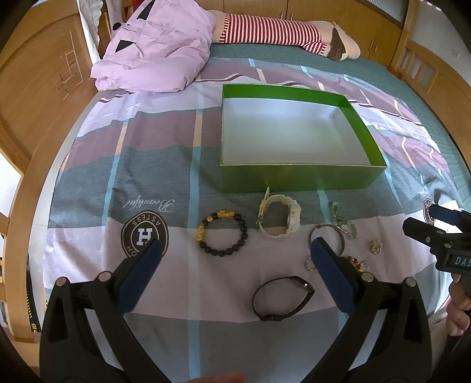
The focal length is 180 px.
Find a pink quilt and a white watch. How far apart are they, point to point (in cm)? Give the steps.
Pink quilt: at (159, 51), depth: about 38.8 cm
White watch: at (293, 224), depth: about 22.0 cm
Gap in the image plane: about 54.3 cm
Depth gap = 38.8 - 22.0 = 16.8 cm
Total distance = sqrt(gap in the image plane^2 + depth gap^2) = sqrt(54.3^2 + 16.8^2) = 56.8 cm
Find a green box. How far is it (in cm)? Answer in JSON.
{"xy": [287, 138], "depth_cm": 33.6}
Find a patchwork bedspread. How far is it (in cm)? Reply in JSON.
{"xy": [143, 150], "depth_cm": 31.8}
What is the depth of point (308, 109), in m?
0.362
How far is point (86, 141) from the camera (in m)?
0.342
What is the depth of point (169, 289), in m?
0.202
